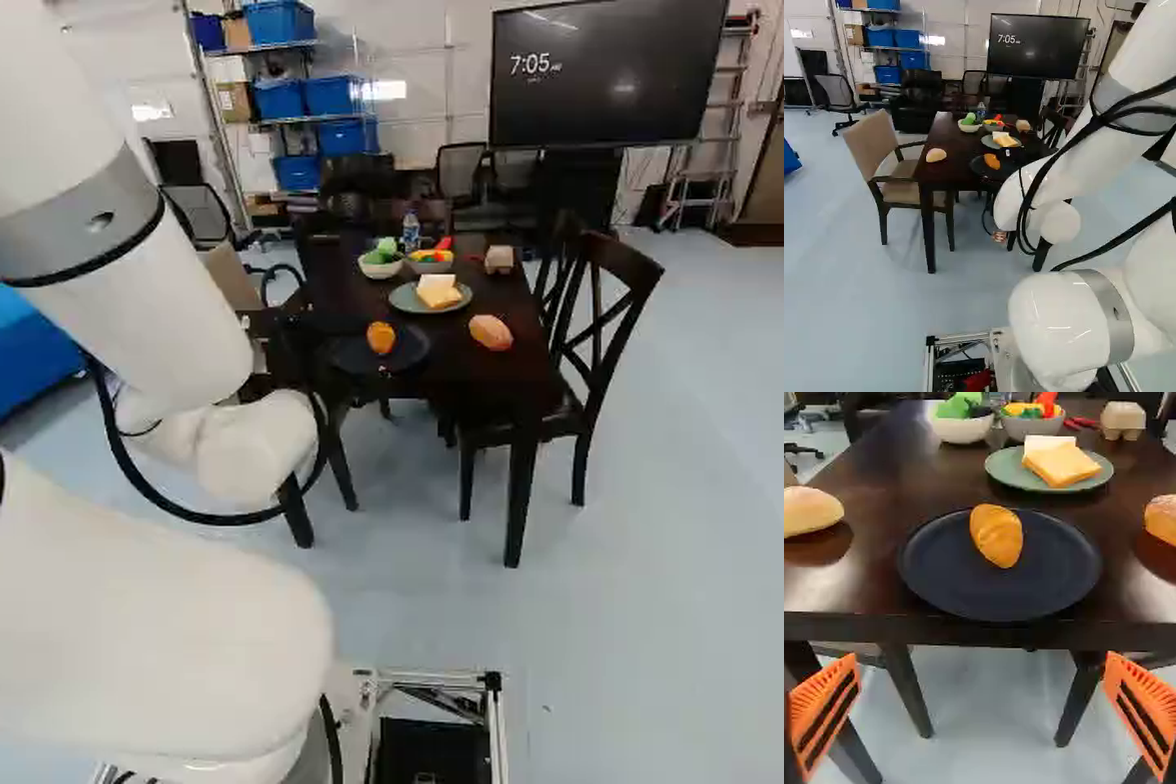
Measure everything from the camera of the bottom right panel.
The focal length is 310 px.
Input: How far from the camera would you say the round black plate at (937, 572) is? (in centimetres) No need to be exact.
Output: about 39cm
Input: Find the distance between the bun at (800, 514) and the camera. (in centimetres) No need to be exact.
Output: about 43cm
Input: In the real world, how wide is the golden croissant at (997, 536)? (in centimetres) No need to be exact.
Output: about 7cm
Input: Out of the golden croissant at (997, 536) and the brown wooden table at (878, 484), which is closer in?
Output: the golden croissant
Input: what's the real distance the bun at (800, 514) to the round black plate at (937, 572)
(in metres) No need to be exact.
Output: about 0.22m
